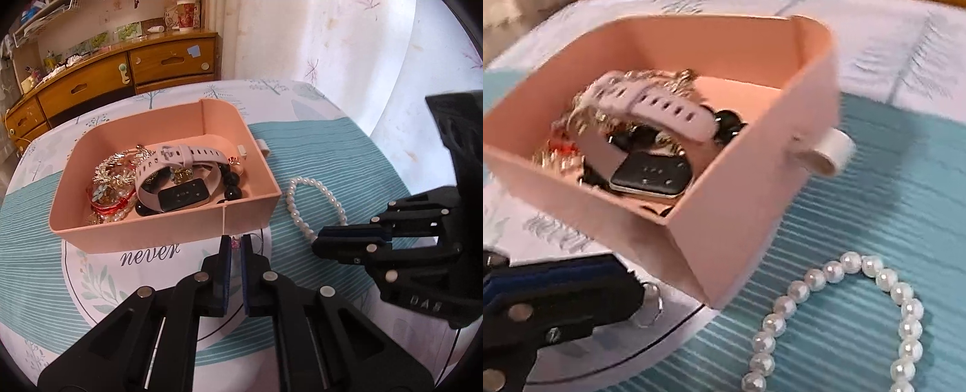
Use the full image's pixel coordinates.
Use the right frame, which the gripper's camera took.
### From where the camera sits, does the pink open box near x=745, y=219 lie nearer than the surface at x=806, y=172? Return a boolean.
true

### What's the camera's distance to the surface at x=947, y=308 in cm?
approximately 12.4 centimetres

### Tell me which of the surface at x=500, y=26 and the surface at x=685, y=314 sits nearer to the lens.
the surface at x=685, y=314

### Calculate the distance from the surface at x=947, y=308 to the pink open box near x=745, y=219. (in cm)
approximately 7.5 centimetres

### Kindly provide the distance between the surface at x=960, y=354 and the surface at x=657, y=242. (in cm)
approximately 10.3 centimetres

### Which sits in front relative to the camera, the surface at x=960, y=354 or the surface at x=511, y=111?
the surface at x=960, y=354

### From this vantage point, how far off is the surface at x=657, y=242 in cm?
approximately 12.8 centimetres

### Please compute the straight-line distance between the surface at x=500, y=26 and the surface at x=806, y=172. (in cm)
approximately 147.5 centimetres

